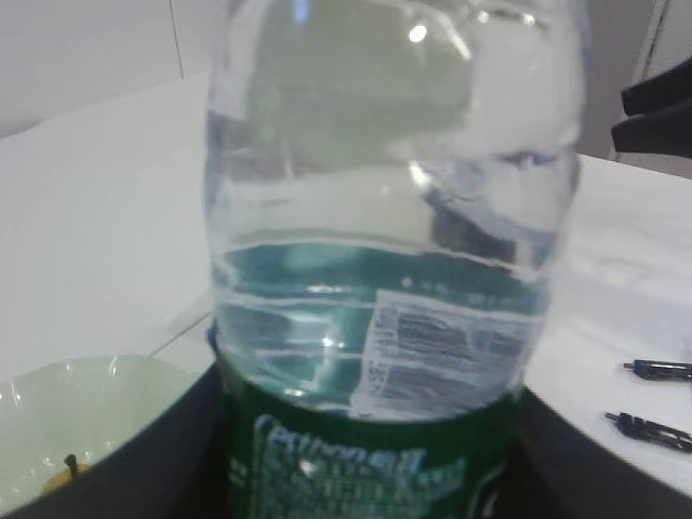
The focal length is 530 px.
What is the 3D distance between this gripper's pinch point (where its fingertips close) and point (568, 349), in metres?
0.388

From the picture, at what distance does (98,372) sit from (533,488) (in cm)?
36.6

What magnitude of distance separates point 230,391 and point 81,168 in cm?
76.6

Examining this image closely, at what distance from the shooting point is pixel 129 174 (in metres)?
0.742

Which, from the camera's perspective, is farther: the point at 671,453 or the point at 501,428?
the point at 671,453

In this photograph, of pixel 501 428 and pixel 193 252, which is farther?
pixel 193 252

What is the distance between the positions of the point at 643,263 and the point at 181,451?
58.5 cm

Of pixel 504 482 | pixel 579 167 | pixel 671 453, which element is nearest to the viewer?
pixel 504 482

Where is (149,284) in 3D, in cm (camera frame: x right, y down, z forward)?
(-19.9, 4.3, 53.9)

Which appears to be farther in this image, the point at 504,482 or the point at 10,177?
the point at 10,177

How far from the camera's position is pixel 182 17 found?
1.047 m

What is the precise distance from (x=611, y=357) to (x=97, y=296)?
0.472 metres

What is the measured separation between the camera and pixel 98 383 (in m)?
0.374

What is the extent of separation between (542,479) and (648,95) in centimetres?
43.5

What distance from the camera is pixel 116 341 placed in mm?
473

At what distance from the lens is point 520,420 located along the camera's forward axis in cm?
8.6

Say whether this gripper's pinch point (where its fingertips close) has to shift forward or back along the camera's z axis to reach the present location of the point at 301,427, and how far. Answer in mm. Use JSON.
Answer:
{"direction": "back", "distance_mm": 55}

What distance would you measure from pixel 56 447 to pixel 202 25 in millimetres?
934

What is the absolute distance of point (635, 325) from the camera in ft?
1.576

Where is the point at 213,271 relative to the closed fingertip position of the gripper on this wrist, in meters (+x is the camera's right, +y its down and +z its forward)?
(-0.140, -0.001, 0.426)

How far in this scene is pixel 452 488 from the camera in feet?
0.225

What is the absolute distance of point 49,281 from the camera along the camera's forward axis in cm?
54.5

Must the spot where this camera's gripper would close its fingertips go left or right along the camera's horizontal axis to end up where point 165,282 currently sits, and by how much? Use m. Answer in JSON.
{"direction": "left", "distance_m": 0.186}

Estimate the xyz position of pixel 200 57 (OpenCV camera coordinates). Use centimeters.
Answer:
(-30.5, -38.4, 111.3)

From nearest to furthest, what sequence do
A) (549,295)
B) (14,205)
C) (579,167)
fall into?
(549,295), (14,205), (579,167)

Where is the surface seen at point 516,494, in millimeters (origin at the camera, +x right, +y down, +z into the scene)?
(26, 39, 83)

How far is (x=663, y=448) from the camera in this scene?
14.79 inches
